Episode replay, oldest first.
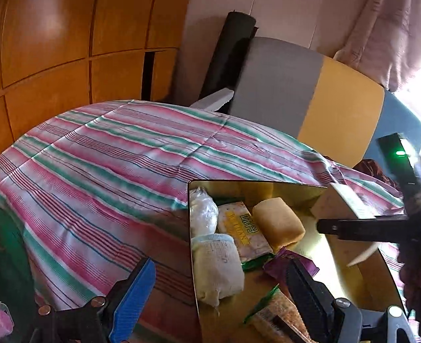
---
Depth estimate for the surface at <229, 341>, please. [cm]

15.6 cm.

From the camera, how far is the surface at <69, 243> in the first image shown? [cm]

21.2 cm.

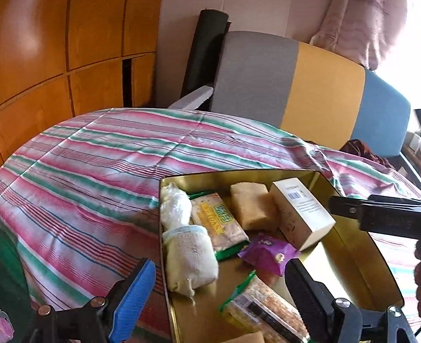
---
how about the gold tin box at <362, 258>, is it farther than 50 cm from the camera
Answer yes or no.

No.

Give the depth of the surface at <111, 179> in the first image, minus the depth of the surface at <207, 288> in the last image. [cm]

12.0 cm.

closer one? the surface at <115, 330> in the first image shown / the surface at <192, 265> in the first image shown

The surface at <115, 330> in the first image shown.

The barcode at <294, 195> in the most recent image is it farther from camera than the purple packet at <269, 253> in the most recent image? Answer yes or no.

Yes.

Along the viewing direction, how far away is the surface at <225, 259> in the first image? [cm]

19.1 cm.

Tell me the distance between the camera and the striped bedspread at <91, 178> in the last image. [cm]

34.4 cm.

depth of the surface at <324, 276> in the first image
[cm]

23.0 cm.

